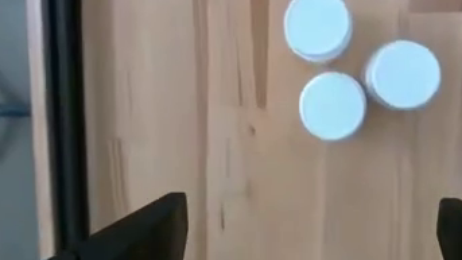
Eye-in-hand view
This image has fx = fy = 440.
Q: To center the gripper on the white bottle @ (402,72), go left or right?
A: The white bottle @ (402,72)? right.
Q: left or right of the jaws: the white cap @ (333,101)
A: Right for the white cap @ (333,101).
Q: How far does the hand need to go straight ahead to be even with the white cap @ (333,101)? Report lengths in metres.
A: Roughly 0.139 metres ahead of the tips.
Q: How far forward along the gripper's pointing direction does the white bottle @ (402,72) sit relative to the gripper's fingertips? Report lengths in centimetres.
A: Still 13.9 centimetres.
